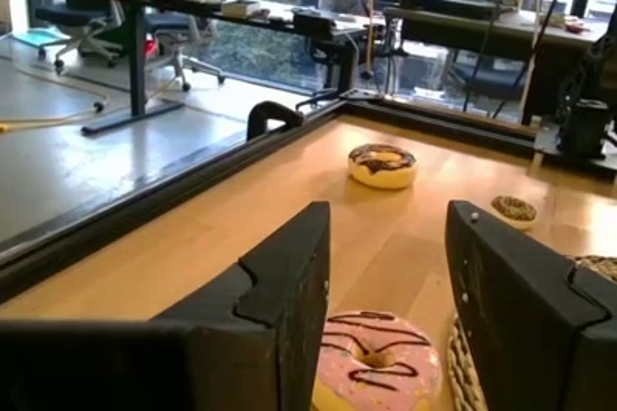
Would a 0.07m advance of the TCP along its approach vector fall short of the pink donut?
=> Yes
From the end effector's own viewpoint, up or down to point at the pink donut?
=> Down
